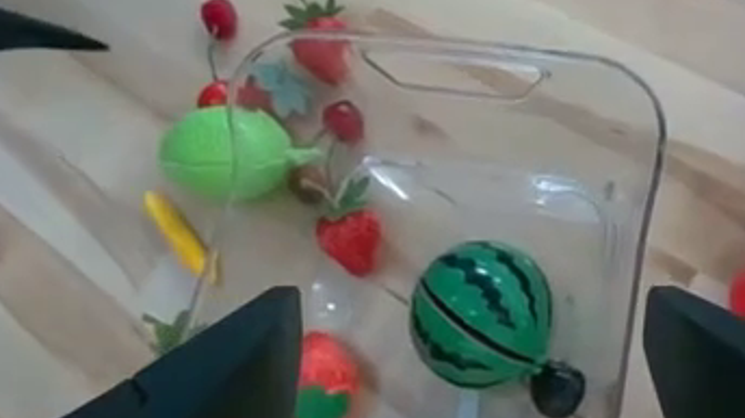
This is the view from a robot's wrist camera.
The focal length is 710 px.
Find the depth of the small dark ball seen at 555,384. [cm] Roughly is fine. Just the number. 30
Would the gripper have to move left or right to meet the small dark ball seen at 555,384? right
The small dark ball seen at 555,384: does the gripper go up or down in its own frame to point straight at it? down
